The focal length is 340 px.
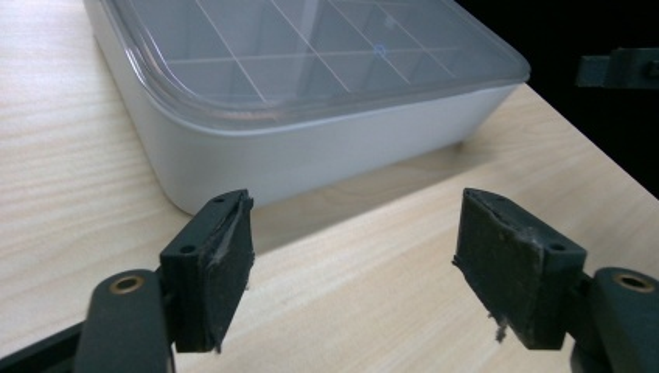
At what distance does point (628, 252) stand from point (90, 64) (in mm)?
507

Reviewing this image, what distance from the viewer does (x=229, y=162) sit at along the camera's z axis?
16.3 centimetres

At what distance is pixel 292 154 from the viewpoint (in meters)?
0.182

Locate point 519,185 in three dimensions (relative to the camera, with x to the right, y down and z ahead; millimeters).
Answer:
(193, -1, 341)

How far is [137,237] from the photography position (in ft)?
0.582

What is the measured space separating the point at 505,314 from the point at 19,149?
0.789ft

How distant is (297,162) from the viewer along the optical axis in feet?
0.632

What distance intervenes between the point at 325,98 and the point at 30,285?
6.34 inches

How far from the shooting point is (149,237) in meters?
0.180

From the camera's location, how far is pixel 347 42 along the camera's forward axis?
0.252 metres

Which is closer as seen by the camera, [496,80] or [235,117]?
[235,117]

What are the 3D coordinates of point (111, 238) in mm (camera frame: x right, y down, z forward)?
(-112, 27, 172)

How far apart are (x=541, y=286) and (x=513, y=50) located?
316mm

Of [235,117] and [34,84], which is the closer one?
[235,117]

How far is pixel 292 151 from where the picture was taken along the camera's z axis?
0.180m

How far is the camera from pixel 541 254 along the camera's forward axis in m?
0.066

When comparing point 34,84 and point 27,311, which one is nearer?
point 27,311

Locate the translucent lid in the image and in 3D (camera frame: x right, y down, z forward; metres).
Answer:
[311,53], at (-0.012, -0.089, 0.226)
